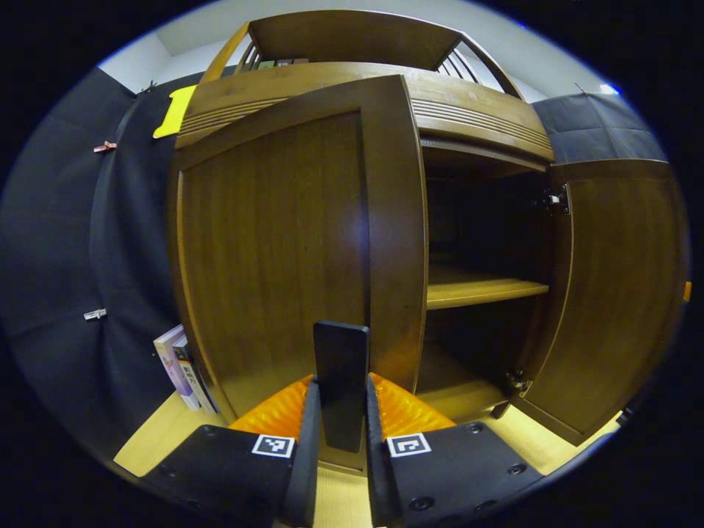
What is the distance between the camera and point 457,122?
13.3 cm

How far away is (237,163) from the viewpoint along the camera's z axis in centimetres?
12.8

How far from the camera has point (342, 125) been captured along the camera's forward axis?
0.11m

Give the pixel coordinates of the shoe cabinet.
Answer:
(356,95)

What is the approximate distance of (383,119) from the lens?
0.10m

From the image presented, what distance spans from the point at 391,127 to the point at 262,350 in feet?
0.59

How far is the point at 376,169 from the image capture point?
10.6 cm

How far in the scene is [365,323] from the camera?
4.89 inches

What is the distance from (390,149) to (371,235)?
4.9 cm

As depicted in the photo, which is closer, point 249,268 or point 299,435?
point 299,435

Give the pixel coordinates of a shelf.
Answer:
(480, 287)

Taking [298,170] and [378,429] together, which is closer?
[378,429]

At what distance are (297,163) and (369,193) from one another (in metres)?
0.05

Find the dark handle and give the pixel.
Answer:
(341, 374)

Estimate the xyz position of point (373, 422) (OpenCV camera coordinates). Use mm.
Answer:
(10, 74, 76)

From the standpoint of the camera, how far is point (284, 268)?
0.14 metres

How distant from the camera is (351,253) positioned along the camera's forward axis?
4.74 inches

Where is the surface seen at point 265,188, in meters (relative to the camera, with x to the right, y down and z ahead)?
(-0.051, -0.051, 0.127)

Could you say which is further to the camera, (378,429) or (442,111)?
(442,111)

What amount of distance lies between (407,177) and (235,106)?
0.15m
